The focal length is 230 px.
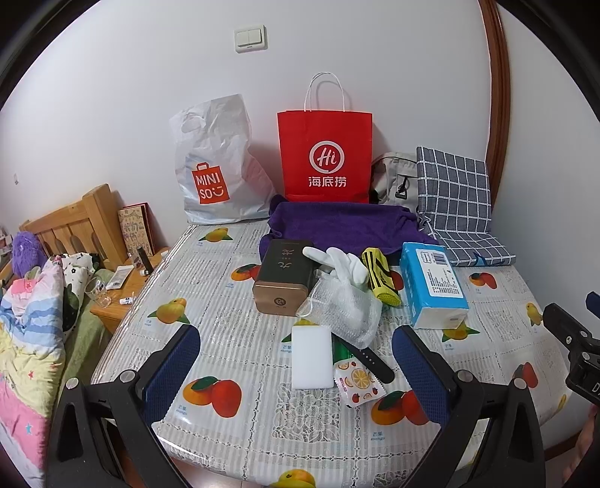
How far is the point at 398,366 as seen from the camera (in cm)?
27.0

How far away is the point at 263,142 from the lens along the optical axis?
61.6 centimetres

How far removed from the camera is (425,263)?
35.0cm

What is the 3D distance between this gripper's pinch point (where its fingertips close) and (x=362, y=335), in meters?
0.181

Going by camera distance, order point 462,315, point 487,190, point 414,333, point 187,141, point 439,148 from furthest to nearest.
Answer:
point 439,148
point 487,190
point 187,141
point 462,315
point 414,333

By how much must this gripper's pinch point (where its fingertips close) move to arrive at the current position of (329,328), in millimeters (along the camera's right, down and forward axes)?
(42, 50, 149)

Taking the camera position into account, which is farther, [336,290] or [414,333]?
[336,290]

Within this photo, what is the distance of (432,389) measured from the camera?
0.066 meters

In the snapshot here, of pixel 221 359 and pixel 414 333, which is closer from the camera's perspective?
pixel 414 333

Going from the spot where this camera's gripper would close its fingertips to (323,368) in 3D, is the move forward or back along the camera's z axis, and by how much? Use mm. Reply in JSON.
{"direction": "forward", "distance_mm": 119}

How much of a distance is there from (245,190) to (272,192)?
9.9 cm

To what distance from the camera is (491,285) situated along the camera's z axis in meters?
0.366

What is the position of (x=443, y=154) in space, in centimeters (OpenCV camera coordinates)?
(38.6, -27.8, 46.6)

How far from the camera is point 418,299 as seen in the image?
30.3 cm

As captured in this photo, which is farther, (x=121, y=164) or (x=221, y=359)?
(x=121, y=164)

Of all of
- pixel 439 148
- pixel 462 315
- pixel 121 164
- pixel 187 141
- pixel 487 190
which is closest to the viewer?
pixel 462 315

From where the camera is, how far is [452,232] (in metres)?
0.504

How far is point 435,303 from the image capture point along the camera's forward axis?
284 millimetres

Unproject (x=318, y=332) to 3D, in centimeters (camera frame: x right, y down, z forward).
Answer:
(2.7, 8.9, 27.6)

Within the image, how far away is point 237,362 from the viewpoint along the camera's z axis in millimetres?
292

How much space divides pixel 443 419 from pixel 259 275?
0.308m

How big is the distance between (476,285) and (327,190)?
0.426 metres

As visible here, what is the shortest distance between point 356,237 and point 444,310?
0.274 m

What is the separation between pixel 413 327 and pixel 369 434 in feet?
0.585

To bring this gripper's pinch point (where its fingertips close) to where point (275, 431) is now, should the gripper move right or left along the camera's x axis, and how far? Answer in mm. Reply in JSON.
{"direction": "left", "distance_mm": 25}

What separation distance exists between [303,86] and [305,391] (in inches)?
27.33

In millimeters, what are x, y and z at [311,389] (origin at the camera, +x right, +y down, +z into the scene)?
(18, 151, 242)
